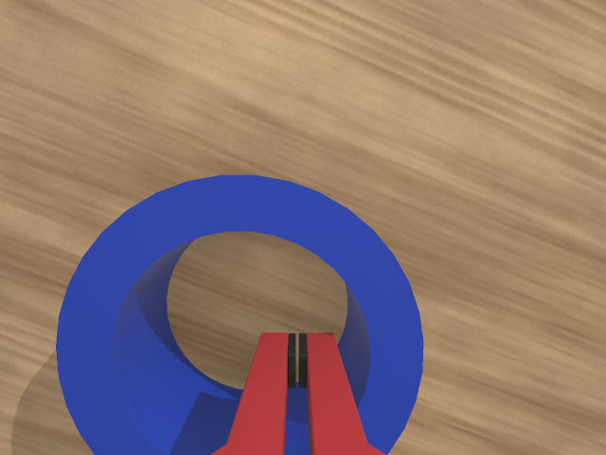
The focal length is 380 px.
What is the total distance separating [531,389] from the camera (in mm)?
166

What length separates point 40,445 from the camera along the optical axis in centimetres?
16.4

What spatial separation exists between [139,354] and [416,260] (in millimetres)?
111

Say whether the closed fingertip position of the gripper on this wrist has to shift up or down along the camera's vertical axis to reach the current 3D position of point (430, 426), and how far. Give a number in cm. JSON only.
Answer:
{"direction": "down", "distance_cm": 4.9}

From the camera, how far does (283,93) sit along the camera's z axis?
14.9 centimetres

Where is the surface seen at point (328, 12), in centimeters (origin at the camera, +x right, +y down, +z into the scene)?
(1.0, -8.3, 14.5)

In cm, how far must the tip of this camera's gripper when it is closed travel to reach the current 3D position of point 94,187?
10.3

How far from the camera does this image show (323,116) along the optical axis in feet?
0.492

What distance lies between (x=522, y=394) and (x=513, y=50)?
0.145 m

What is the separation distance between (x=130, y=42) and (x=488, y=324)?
185 millimetres

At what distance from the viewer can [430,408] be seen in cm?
16.6

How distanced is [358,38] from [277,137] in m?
0.049

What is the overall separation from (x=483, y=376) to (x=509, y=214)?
0.234 ft

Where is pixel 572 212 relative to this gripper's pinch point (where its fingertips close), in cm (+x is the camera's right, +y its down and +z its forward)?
(11.4, -4.5, 3.6)

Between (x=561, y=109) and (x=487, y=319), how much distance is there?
3.59 inches

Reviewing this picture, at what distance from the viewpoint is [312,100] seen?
0.149m

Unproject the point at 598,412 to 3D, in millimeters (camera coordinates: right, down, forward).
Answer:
(132, 83, 168)

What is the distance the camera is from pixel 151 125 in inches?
5.86

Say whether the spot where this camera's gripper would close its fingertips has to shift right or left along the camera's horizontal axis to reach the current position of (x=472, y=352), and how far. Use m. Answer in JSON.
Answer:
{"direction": "right", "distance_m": 0.075}

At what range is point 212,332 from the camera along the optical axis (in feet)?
0.524

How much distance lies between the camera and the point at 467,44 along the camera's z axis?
14.8 cm

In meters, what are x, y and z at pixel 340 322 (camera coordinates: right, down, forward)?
(0.016, 0.040, 0.160)
